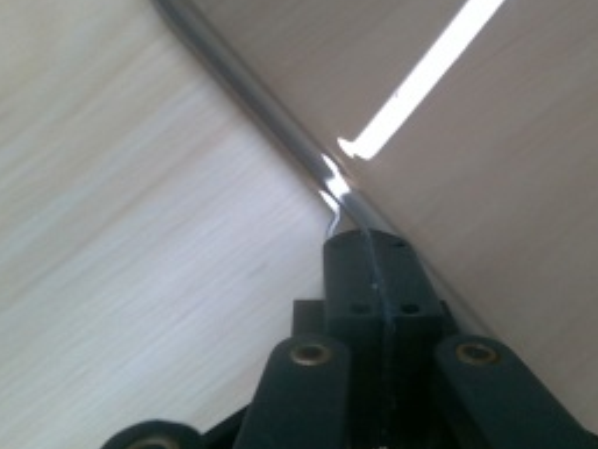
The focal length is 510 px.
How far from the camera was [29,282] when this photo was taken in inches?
4.55

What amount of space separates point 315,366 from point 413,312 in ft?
0.061

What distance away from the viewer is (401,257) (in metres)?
0.088

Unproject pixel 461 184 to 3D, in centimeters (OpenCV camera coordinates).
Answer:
(3.8, -0.9, 11.8)

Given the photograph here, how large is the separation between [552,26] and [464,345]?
0.096 meters

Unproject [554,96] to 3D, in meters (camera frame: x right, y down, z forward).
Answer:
(0.063, -0.031, 0.122)

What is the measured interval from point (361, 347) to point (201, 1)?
0.098m

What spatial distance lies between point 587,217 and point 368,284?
2.66 inches

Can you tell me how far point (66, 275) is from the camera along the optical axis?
116mm

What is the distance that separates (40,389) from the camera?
4.37 inches

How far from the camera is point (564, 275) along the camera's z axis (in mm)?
114

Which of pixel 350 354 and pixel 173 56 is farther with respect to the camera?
pixel 173 56

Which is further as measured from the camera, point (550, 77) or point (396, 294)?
point (550, 77)

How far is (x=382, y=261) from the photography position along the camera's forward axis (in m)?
0.087

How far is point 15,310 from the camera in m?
0.115

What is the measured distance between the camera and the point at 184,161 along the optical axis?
0.120 metres

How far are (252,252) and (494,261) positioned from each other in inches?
2.19

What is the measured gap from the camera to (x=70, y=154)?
0.398 feet

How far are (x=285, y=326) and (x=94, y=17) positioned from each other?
0.090 m

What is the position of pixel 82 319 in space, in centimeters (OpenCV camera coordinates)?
(-4.8, 2.1, 11.4)
